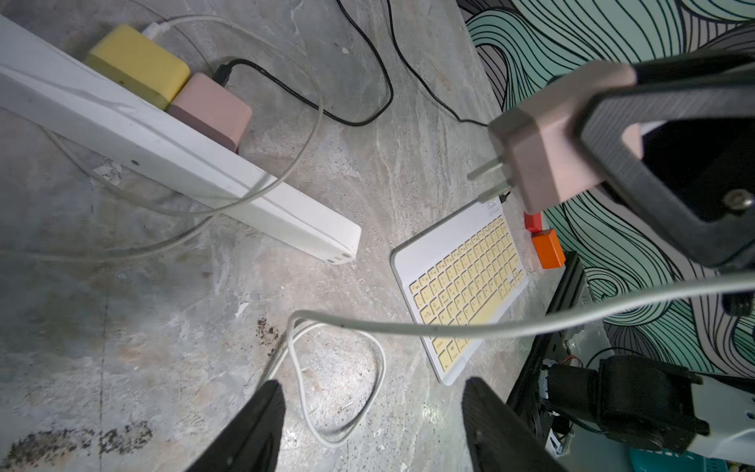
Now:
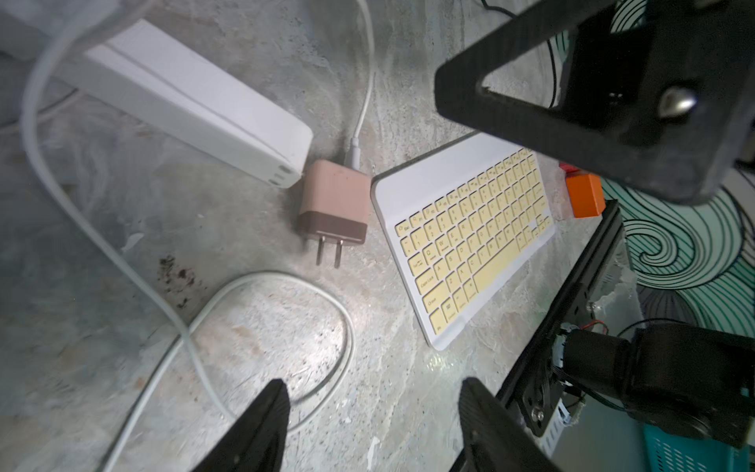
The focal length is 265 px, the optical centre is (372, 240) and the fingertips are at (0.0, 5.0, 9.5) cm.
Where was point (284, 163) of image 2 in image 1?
[347, 251]
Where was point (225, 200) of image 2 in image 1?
[297, 275]
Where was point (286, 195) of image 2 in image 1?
[335, 269]
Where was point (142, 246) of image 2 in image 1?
[247, 312]
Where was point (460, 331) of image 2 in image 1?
[462, 369]
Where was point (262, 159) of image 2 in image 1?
[330, 250]
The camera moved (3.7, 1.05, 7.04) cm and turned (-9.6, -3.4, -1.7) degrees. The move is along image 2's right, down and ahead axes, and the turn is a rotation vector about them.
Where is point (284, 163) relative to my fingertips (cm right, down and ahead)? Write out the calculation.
In image 1: (347, 251)
Lens distortion: small
Corrected for the turn = (347, 251) rotated by (9.6, 3.4, 1.7) degrees = (363, 206)
Parallax in x = 363 - 284 = 79 px
Pixels from centre = 363 - 372 = -9 px
Depth = (focal length * move right - pixels from centre * move ahead) / parallax = (265 * 3.7 - (-9) * 7.04) / 79 = (980.5 - (-63.36)) / 79 = 1043.86 / 79 = 13.2 cm
Right of the camera ≈ -4.4 cm
Down from the camera ≈ -3.6 cm
Offset = (right, down, depth) - fingertips = (-4.4, -3.6, 13.2) - (0.0, 5.0, 9.5) = (-4.4, -8.6, 3.7) cm
If I closed now, would that point be between the fingertips? no
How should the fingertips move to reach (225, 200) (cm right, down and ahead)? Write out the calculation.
In image 1: (297, 275)
Lens distortion: small
Corrected for the turn = (297, 275) rotated by (9.6, 3.4, 1.7) degrees = (314, 228)
Parallax in x = 314 - 225 = 89 px
Pixels from centre = 314 - 372 = -58 px
Depth = (focal length * move right - pixels from centre * move ahead) / parallax = (265 * 3.7 - (-58) * 7.04) / 89 = (980.5 - (-408.32)) / 89 = 1388.82 / 89 = 15.6 cm
Right of the camera ≈ -8.7 cm
Down from the camera ≈ -2.2 cm
Offset = (right, down, depth) - fingertips = (-8.7, -2.2, 15.6) - (0.0, 5.0, 9.5) = (-8.7, -7.2, 6.1) cm
If I closed now, would that point be between the fingertips? no
